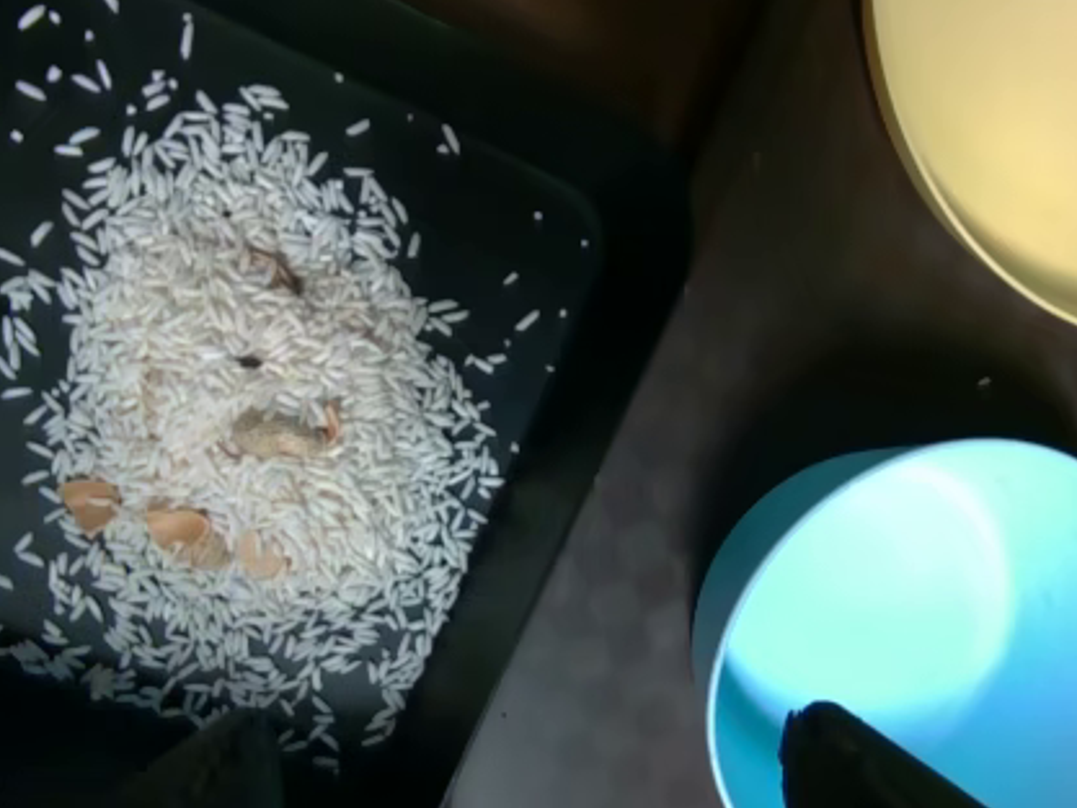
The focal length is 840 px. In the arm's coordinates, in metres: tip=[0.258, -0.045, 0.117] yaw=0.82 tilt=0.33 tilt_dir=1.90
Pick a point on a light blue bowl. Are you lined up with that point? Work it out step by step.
Light blue bowl: at (941, 589)
Spot straight below the gripper: (446, 503)
Offset right in the image ≈ 0.141 m
Offset up in the image ≈ -0.028 m
Image right, in the arm's axes = (cos(yaw), sin(yaw)) = (cos(0.82), sin(0.82)) = (0.682, 0.731)
Image up, in the arm's axes = (-sin(yaw), cos(yaw)) = (-0.731, 0.682)
Move = offset right × image right + offset up × image up = 0.141 × (0.682, 0.731) + (-0.028) × (-0.731, 0.682) = (0.117, 0.084) m
Target = tip + move = (0.258, -0.045) + (0.117, 0.084) = (0.375, 0.039) m
Length of the move = √(0.117² + 0.084²) = 0.144 m
Lined up (within 0.02 m)? 0.144 ≥ 0.02, so no
